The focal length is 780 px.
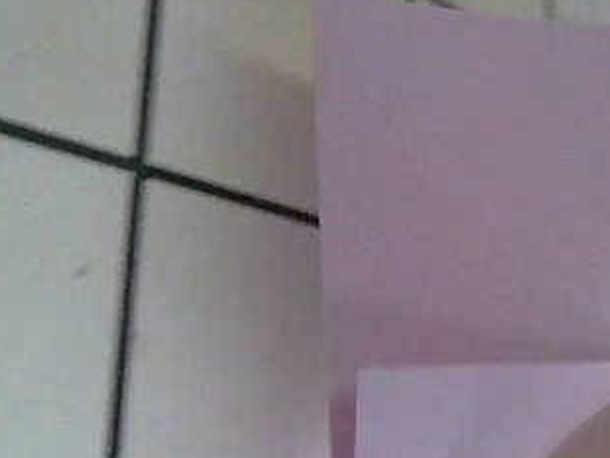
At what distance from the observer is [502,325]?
0.168 meters

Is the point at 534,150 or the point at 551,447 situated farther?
the point at 534,150

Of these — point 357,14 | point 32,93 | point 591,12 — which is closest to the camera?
point 32,93

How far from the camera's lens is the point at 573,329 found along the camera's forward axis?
170 millimetres

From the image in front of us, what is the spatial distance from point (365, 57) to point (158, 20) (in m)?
0.055

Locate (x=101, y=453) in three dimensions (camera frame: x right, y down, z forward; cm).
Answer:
(-4.6, 5.1, 18.2)

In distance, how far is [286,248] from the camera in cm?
23.0

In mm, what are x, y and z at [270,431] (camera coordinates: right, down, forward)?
(-9, 56, 215)

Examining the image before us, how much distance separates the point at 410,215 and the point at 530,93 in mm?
52

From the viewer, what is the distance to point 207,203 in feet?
0.701

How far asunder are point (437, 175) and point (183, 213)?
0.221 feet

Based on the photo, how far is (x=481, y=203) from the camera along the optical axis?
0.182m

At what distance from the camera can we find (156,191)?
8.03 inches

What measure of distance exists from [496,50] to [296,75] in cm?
6.5

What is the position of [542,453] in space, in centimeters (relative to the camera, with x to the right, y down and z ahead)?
(5.1, 4.9, 16.1)

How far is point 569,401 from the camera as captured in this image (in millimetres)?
164

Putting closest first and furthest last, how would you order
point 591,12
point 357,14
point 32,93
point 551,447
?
point 551,447, point 32,93, point 357,14, point 591,12

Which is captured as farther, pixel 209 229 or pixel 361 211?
pixel 209 229

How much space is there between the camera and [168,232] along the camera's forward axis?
20.4 cm

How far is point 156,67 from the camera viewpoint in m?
0.210

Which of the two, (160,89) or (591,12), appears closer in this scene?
(160,89)

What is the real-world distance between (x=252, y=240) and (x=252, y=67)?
0.166 feet

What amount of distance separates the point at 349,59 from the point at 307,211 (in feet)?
0.180
